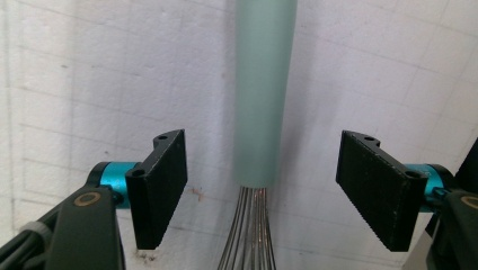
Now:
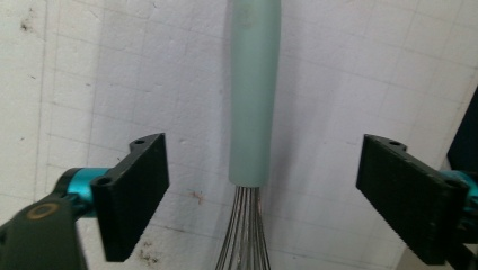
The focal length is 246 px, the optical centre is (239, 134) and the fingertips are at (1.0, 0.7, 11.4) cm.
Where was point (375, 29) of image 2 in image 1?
[409, 2]
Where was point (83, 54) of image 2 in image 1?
[56, 28]
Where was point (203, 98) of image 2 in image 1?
[203, 83]
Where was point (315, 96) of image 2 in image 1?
[332, 81]
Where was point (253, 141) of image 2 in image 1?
[262, 136]
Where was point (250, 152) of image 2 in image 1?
[258, 150]
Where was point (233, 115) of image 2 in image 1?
[240, 105]
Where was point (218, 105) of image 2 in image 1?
[220, 91]
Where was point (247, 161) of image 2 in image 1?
[255, 159]
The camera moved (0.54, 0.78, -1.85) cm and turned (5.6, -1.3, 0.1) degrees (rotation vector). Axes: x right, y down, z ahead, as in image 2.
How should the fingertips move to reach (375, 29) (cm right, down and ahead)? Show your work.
Same point in image 1: (409, 2)
Lens distortion: small
Corrected for the turn = (409, 2) rotated by (-5.6, 1.3, -0.1) degrees = (409, 29)
Shift in x = 409 − 375 = 34 px
Pixels from centre = 409 − 239 = 170 px
Depth = (focal length × move right − pixels from centre × move ahead) ÷ shift = (246 × 0.54 − 170 × (-1.85)) ÷ 34 = (132.84 − (-314.5)) ÷ 34 = 447.34 ÷ 34 = 13.2 cm
Right of the camera ≈ 7.5 cm
Down from the camera ≈ -5.7 cm
From the fingertips = (right, down, depth) − fingertips = (7.5, -5.7, 13.2) − (1.0, 0.7, 11.4) = (6.5, -6.4, 1.8) cm
Would the fingertips close on that exact spot? no
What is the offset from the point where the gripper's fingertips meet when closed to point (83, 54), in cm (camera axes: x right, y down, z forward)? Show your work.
Same point in image 1: (56, 28)
Lens distortion: small, but the shift is too small to rely on once the turn is undone
Depth ≈ 13.7 cm
Right of the camera = (x − centre x) × depth ÷ focal length = (83 − 239) × 13.7 ÷ 246 = -8.7 cm
Down from the camera = (y − centre y) × depth ÷ focal length = (54 − 134) × 13.7 ÷ 246 = -4.5 cm
From the fingertips = (right, down, depth) − fingertips = (-8.7, -4.5, 13.7) − (1.0, 0.7, 11.4) = (-9.7, -5.2, 2.3) cm
Would the fingertips close on that exact spot? no
